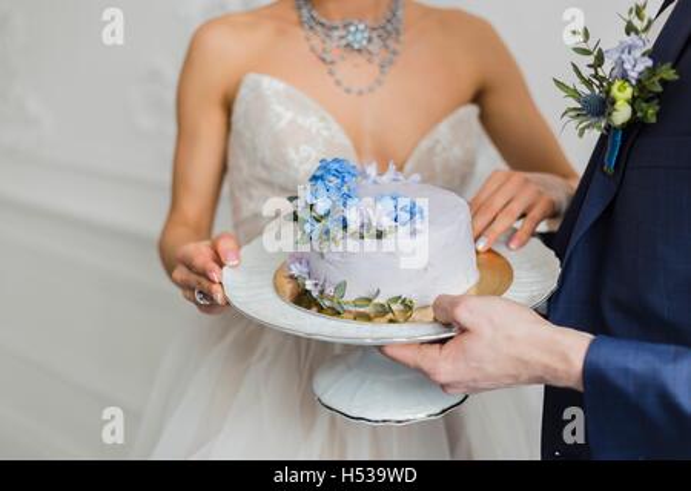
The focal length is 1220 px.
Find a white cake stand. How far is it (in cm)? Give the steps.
Location: (364, 364)
Opposite edges: (238, 309), (545, 299)
Size in pixels = √((545 - 238)² + (309 - 299)²) = 307 px
Real size ≈ 29.1 cm
Depth = focal length · real size / size in pixels = 1220 · 29.1 / 307 = 115.6 cm
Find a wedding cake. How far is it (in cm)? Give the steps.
Location: (380, 243)
Opposite edges: (297, 229), (475, 258)
Size in pixels = √((475 - 297)² + (258 - 229)²) = 180 px
Real size ≈ 16.4 cm
Depth = focal length · real size / size in pixels = 1220 · 16.4 / 180 = 111.2 cm
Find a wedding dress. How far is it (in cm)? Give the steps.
Location: (277, 369)
Opposite edges: (301, 458), (332, 117)
Size in pixels = √((332 - 301)² + (458 - 117)²) = 342 px
Real size ≈ 40.6 cm
Depth = focal length · real size / size in pixels = 1220 · 40.6 / 342 = 144.8 cm
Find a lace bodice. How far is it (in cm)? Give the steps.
Location: (314, 135)
Opposite edges: (231, 148), (498, 157)
Size in pixels = √((498 - 231)² + (157 - 148)²) = 267 px
Real size ≈ 33.3 cm
Depth = focal length · real size / size in pixels = 1220 · 33.3 / 267 = 152.2 cm
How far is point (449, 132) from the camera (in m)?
1.55
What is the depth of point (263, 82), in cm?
152.0
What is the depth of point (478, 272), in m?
1.17
